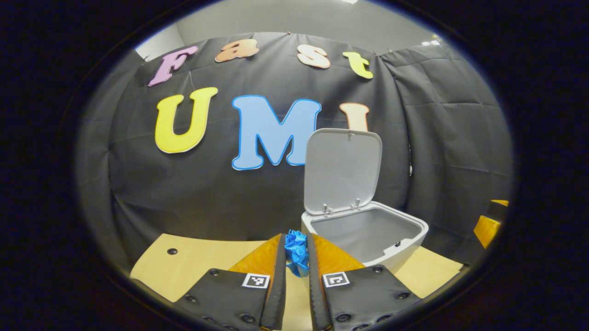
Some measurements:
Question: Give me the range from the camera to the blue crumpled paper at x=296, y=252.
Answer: 0.108 m.

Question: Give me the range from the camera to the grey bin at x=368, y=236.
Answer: 0.330 m.

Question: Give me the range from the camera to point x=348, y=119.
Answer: 0.654 m.

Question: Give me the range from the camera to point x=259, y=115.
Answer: 0.549 m.

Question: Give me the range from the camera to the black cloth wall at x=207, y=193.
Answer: 0.529 m.

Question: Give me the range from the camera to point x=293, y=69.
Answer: 0.560 m.

